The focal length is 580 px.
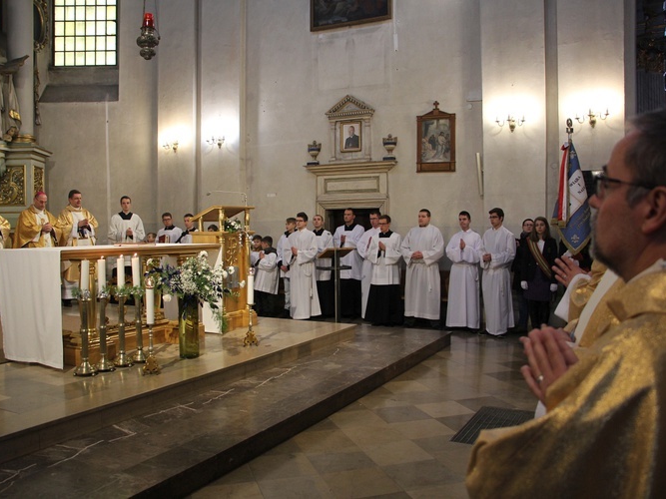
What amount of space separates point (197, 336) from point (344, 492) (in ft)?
8.80

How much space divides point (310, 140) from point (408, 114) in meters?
2.16

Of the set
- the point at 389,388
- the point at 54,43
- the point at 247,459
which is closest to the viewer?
the point at 247,459

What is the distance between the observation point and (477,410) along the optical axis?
5192mm

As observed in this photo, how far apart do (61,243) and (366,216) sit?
592cm

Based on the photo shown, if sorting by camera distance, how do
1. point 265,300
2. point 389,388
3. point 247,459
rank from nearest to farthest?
point 247,459 < point 389,388 < point 265,300

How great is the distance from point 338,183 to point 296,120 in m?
1.73

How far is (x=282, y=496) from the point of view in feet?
11.2

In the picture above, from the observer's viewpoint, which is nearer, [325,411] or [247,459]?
[247,459]

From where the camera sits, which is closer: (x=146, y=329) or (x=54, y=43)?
(x=146, y=329)

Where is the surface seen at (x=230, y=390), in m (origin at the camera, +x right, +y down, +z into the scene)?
(-0.92, 1.26, 5.17)

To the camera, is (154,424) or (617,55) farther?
(617,55)

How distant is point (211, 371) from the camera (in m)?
5.20

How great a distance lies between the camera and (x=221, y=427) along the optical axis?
4183 mm

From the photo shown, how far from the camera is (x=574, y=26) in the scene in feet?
32.3

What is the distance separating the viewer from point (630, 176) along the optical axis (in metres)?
1.18

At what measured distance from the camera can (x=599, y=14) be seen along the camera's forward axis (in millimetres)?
9722

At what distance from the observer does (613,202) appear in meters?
1.20

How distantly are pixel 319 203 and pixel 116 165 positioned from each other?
4893mm

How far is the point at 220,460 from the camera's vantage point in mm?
3685

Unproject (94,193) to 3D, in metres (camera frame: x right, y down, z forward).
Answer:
(-5.46, -1.29, 13.20)

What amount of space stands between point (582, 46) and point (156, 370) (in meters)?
8.63

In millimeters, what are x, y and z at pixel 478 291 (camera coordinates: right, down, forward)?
(2430, 708, 9803)
